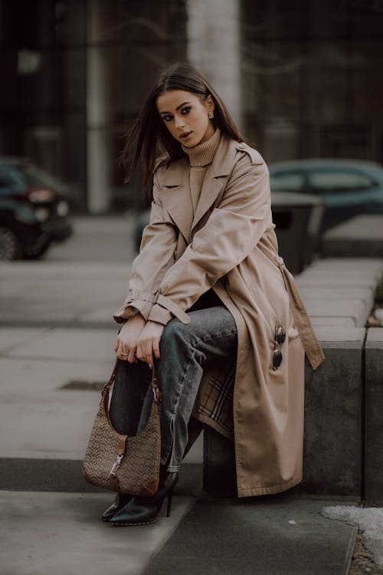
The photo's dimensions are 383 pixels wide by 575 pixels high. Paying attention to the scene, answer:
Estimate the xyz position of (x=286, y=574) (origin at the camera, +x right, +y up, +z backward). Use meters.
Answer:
(0.31, -0.92, -3.41)

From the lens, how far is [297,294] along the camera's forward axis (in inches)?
169

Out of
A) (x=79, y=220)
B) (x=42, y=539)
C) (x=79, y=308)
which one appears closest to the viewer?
(x=42, y=539)

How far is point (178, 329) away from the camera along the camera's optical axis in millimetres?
3895

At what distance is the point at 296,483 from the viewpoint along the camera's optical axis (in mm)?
4227

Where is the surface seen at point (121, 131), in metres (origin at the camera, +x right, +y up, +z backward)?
(-2.03, 4.51, -30.81)

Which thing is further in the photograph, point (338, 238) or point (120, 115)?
point (120, 115)

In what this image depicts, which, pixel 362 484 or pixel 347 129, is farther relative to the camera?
pixel 347 129

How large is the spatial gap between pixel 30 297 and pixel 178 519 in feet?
23.1

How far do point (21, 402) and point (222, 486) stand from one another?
2048 mm

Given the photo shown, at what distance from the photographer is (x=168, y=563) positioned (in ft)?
11.5

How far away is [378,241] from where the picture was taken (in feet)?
33.6

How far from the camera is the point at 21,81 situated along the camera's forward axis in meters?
32.2

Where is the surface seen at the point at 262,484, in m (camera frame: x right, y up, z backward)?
(0.27, -0.76, -4.13)

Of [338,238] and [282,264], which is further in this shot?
[338,238]

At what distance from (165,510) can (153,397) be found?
51 centimetres

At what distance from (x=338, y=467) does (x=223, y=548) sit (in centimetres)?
80

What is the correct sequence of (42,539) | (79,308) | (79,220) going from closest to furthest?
(42,539)
(79,308)
(79,220)

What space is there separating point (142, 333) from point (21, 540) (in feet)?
2.78

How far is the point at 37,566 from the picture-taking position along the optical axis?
3475 millimetres

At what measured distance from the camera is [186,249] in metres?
4.07

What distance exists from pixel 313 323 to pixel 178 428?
1.08 metres

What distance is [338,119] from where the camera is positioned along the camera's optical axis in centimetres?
2925
